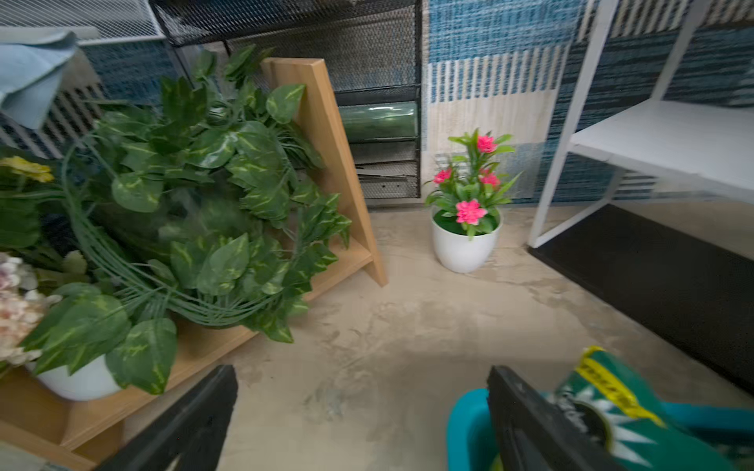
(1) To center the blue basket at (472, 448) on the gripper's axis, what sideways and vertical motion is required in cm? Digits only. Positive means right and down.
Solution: (7.0, 10.9)
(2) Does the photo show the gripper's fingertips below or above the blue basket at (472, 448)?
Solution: Above.
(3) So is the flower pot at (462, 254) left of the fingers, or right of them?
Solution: right
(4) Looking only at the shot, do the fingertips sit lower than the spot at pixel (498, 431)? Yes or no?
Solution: No.
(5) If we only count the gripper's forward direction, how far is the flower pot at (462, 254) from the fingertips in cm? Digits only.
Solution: 26.5
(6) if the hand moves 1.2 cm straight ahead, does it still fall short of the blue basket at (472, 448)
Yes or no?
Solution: Yes.
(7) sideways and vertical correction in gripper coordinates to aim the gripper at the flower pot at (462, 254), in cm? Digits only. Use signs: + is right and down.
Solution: (14.2, 11.6)
